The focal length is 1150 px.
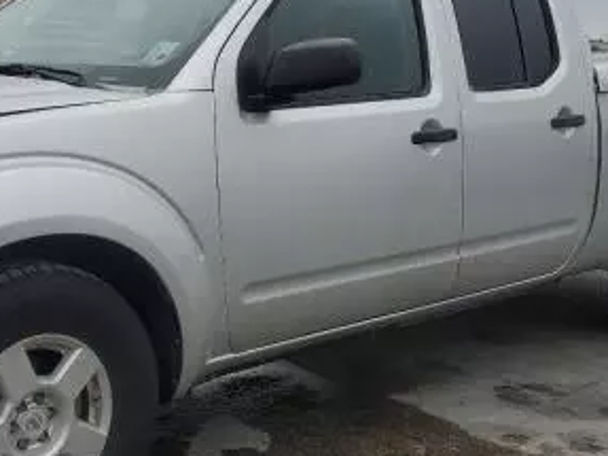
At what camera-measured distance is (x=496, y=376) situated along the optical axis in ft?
16.3

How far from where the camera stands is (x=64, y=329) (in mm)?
2852

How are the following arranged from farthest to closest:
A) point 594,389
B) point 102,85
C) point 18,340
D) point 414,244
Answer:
point 594,389
point 414,244
point 102,85
point 18,340

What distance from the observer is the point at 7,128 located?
282cm

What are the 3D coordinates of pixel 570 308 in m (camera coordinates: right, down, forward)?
(1.39, 0.42, 6.25)

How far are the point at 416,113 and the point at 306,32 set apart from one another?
0.50m

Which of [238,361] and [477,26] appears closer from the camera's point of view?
[238,361]

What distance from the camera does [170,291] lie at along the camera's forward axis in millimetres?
3151

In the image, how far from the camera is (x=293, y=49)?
3316mm

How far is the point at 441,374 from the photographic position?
16.3ft

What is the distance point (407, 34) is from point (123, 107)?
4.43 feet

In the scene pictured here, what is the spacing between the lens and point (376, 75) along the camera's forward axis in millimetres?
3912

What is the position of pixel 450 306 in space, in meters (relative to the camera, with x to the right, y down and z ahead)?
(0.53, 0.29, 4.30)

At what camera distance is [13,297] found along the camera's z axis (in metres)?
2.72

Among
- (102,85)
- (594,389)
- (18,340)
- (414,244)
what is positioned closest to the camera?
(18,340)

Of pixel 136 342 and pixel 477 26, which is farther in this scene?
pixel 477 26

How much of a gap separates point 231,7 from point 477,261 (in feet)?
4.63

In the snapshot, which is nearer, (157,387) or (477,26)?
(157,387)

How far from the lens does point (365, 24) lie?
3945mm

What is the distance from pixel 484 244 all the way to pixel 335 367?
3.32 feet

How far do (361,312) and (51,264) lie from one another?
4.28 feet

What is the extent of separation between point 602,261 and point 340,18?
6.17ft

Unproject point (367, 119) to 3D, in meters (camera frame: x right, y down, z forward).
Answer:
(0.20, -0.35, 3.77)
